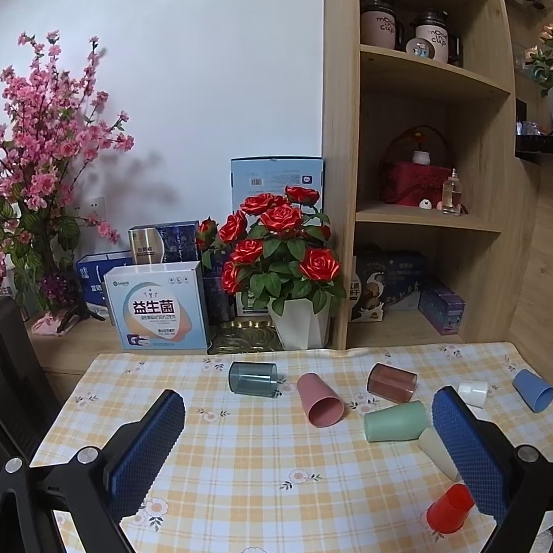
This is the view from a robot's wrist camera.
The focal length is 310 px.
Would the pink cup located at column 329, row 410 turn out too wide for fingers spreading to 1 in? yes
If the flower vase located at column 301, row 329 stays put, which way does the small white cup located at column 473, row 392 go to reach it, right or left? left
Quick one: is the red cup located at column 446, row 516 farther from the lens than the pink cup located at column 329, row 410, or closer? closer
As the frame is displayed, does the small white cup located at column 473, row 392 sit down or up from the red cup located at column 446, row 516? up
